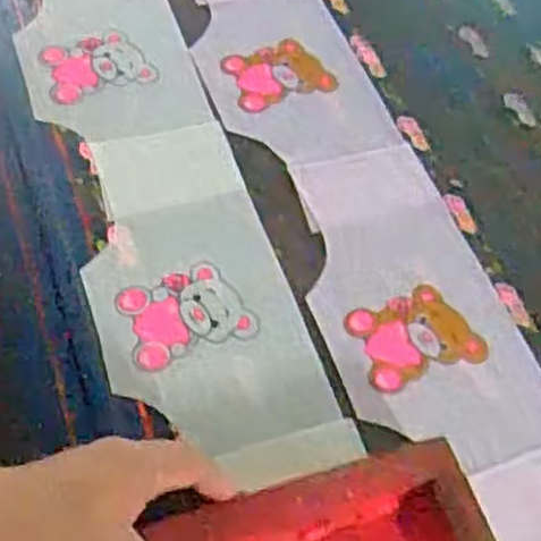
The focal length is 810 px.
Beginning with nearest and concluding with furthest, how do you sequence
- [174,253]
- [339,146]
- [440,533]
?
[440,533]
[174,253]
[339,146]

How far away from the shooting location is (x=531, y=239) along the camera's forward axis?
642 mm

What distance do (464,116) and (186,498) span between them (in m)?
0.39

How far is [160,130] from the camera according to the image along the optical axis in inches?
23.99

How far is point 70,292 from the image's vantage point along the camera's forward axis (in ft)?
1.81

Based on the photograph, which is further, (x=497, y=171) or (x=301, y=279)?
(x=497, y=171)

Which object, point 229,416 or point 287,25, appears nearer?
point 229,416

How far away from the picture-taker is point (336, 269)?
59.6 centimetres

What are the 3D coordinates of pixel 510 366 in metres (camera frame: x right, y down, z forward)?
(0.156, 0.062, 0.585)

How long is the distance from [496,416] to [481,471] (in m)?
0.04

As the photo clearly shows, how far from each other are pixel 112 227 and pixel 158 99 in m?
0.12

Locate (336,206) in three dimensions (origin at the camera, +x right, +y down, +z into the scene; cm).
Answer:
(4.6, -4.8, 61.2)

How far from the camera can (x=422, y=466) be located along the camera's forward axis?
510 millimetres

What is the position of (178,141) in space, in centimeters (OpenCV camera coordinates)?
(-7.1, -9.9, 60.9)

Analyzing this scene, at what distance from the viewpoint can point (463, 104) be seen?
686 millimetres

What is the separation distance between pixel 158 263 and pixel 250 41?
229 millimetres

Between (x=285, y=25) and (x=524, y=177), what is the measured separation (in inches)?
8.94

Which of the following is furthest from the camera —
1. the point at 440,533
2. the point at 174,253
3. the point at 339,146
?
the point at 339,146

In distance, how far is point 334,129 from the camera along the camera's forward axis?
643 millimetres

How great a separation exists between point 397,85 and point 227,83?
5.59 inches

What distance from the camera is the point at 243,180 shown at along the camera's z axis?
613 mm

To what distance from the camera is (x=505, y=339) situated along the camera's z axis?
59.3cm

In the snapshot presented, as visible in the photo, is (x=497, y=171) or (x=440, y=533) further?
(x=497, y=171)
